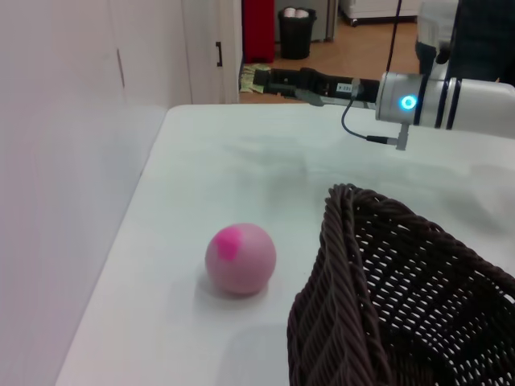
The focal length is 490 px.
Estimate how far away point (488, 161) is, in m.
0.628
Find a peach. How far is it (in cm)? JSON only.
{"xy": [239, 259], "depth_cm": 41.5}
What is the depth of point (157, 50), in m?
0.683
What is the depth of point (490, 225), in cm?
52.5
